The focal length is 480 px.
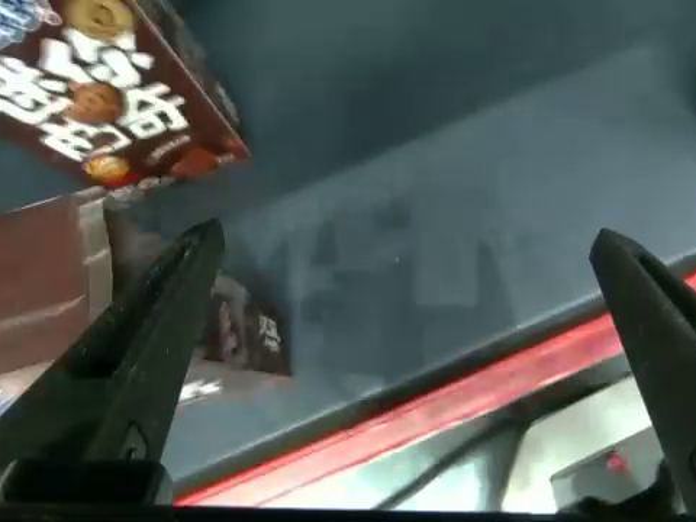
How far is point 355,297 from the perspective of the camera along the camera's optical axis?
0.258 meters

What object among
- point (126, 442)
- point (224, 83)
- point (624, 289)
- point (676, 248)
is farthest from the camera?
point (224, 83)

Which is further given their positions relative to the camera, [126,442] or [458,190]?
[458,190]

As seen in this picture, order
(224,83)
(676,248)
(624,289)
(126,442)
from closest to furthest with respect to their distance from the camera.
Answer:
(126,442) → (624,289) → (676,248) → (224,83)

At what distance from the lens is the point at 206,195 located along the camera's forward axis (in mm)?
273

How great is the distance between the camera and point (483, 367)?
0.772 feet

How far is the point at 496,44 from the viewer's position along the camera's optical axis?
0.273m

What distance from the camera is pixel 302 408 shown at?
0.247 meters

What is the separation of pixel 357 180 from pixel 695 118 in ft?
0.611

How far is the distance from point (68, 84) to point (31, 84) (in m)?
0.012

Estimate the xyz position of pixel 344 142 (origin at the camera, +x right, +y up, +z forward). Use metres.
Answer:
(-0.002, 0.067, 0.270)

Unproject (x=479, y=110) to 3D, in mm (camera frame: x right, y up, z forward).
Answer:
(74, 85, 265)

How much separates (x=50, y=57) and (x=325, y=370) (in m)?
0.179

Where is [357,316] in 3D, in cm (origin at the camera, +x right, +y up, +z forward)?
(0.5, -3.0, 25.6)

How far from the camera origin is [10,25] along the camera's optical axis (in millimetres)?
164

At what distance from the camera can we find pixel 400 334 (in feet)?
0.819

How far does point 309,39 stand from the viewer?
29.0 cm

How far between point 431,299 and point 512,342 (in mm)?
47

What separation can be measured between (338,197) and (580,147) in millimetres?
137

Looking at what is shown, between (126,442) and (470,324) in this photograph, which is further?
(470,324)

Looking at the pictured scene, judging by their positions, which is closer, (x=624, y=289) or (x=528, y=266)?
(x=624, y=289)

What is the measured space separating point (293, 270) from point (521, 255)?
0.408ft

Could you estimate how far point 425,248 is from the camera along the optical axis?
0.260m
